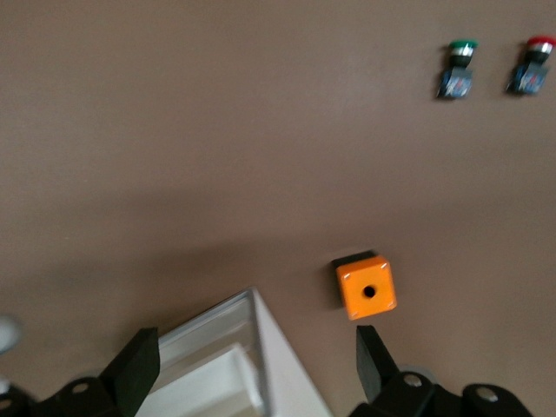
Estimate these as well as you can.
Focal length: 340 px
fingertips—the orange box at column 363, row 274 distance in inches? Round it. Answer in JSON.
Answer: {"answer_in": 14}
